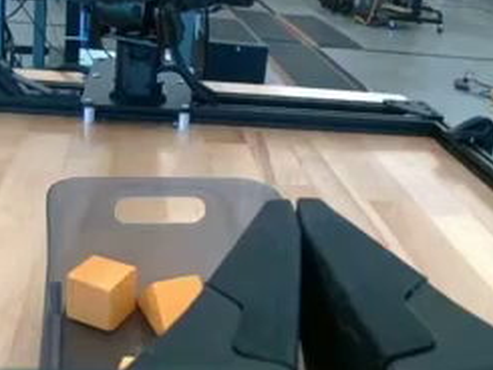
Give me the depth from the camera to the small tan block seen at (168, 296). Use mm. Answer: Roughly 388 millimeters.
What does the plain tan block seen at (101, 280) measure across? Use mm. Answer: Roughly 41 millimeters.
